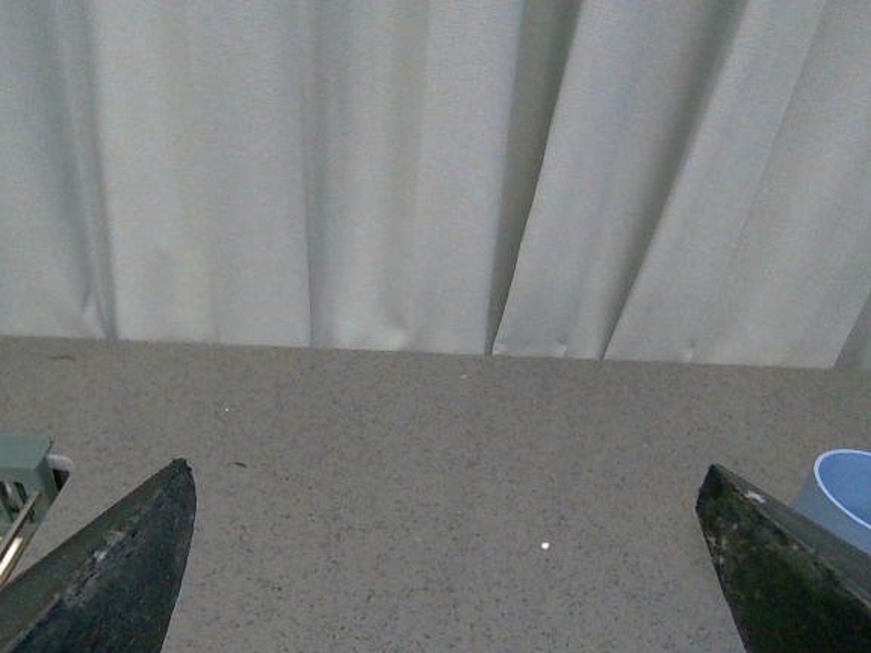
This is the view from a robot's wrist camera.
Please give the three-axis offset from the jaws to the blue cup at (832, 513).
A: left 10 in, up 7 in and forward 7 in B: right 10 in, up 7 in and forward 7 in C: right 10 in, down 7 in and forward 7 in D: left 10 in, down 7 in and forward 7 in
C
